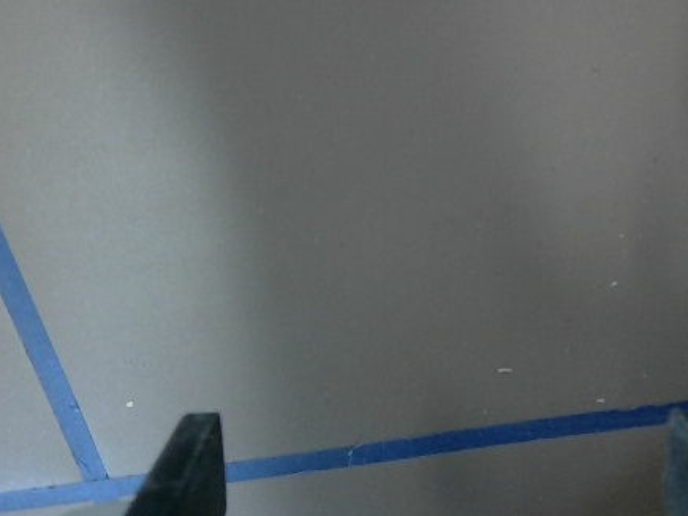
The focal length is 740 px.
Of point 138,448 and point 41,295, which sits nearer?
point 41,295

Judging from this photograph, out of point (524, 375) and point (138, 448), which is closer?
point (524, 375)

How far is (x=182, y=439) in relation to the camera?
0.440 feet

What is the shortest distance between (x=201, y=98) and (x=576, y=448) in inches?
7.23

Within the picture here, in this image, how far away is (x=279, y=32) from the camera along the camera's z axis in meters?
0.212

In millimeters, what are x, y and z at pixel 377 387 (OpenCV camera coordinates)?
(12, 46, 267)

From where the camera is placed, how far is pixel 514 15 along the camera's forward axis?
0.206 meters

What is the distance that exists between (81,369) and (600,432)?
0.190 m

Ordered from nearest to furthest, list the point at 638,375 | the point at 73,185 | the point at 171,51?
the point at 171,51 → the point at 73,185 → the point at 638,375

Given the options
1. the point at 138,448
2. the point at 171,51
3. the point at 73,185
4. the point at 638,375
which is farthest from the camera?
the point at 138,448

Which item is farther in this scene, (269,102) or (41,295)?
(41,295)

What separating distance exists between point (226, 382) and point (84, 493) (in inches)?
3.13

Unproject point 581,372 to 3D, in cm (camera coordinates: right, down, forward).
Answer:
(8.4, 4.1, 25.9)

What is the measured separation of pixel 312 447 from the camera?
0.921 feet

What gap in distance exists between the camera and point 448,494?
288mm

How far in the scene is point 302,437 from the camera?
279 mm

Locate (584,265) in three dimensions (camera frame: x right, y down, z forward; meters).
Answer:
(0.080, 0.002, 0.241)

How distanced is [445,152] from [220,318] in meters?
0.096

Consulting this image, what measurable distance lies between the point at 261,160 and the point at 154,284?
0.059m

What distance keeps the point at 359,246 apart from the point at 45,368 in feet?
0.400

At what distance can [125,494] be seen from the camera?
0.971ft

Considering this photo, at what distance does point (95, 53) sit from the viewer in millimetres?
218

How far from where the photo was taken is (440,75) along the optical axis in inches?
8.46
